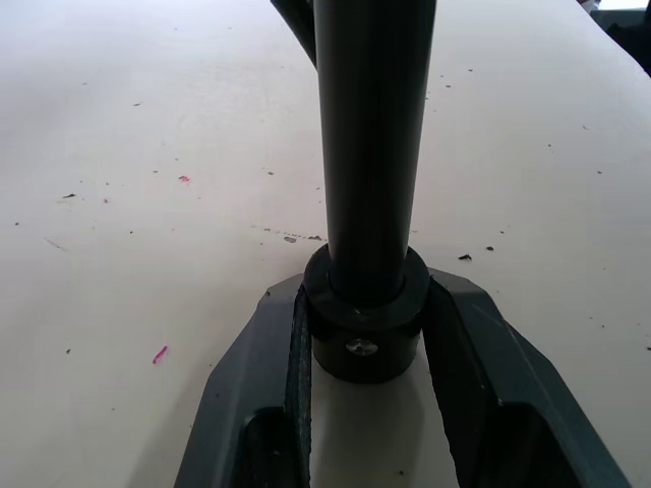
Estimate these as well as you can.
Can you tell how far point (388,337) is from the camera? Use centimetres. 8.1 centimetres
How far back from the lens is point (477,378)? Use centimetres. 6.3 centimetres
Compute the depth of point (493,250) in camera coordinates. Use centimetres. 13.0 centimetres
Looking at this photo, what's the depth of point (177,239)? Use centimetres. 13.7 centimetres
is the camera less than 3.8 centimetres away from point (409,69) nope
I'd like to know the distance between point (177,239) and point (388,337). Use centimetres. 8.7 centimetres
